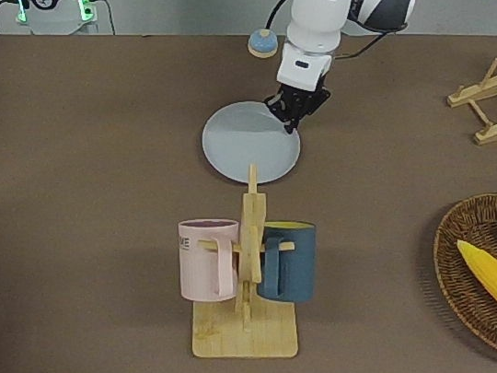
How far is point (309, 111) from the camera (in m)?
1.06
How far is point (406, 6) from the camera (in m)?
0.89
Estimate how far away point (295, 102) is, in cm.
101.0
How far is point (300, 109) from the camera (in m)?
1.05
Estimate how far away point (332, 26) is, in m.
0.86
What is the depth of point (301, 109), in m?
1.04
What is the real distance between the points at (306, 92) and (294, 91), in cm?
1.9
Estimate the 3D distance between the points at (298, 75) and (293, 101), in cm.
12.0
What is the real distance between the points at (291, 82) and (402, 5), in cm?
21.0
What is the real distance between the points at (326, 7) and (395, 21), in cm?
13.6
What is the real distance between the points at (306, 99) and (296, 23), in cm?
17.8
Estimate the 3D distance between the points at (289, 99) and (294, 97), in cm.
1.0
